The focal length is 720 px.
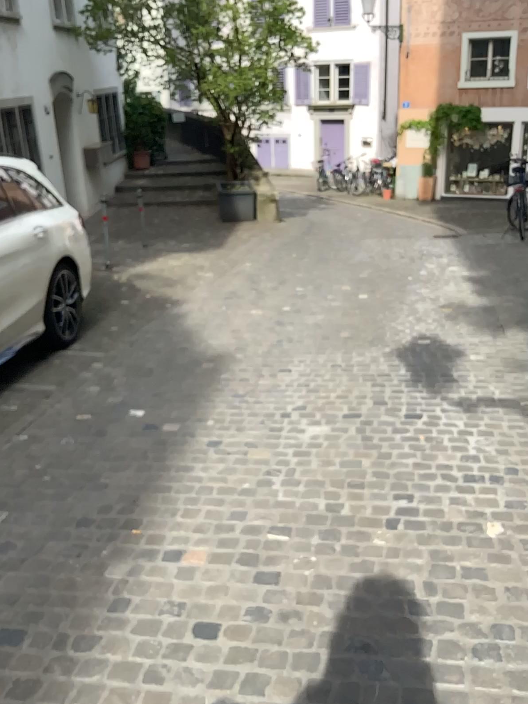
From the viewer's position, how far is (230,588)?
8.21ft

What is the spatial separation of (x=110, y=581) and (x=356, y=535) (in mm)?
950

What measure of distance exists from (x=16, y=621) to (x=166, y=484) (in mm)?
1024

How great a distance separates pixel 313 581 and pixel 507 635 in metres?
0.66

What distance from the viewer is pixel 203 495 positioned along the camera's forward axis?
10.4 feet

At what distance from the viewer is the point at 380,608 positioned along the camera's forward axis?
235 centimetres

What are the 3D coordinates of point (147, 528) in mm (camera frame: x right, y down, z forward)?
(-478, 719, 2919)

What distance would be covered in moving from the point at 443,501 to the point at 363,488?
35 cm

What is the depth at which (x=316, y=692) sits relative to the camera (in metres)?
2.02

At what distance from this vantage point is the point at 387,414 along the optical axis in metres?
3.95

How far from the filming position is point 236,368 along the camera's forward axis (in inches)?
193

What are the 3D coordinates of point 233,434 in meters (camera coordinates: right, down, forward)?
(-0.16, 0.44, 3.81)

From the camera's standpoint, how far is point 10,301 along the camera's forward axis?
4550 millimetres

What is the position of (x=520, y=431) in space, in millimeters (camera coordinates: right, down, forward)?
(1318, 410, 3655)

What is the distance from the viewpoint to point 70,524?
9.74 ft

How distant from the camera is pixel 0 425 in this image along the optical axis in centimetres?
410
